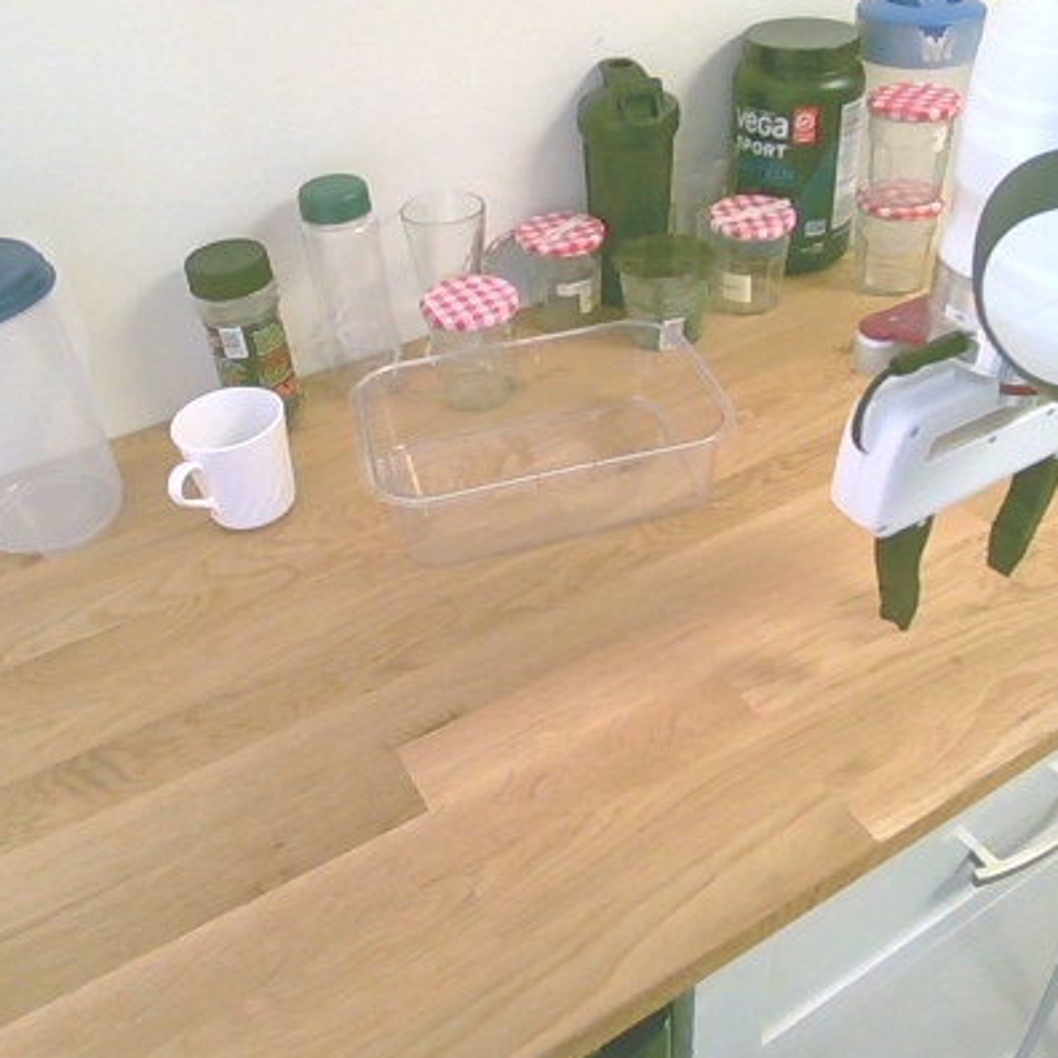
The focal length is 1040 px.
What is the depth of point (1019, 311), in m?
0.369
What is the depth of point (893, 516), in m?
0.521
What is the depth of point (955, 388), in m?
0.499
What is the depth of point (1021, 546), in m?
0.621
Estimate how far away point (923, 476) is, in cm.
51.7
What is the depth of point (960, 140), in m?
0.471
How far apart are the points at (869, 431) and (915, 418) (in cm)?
2.2
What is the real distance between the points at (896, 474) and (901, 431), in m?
0.024
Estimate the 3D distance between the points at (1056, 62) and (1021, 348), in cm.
13.1
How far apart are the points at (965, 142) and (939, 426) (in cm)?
13.1
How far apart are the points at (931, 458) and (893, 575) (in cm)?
10.1
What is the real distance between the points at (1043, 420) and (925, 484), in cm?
8.3
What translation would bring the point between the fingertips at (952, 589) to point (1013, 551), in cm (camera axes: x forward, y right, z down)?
0.1, 3.8, -2.2
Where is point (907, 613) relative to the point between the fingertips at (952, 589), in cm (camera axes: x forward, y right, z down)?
-3.3, -3.9, 0.9
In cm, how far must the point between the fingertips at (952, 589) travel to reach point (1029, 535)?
5.5
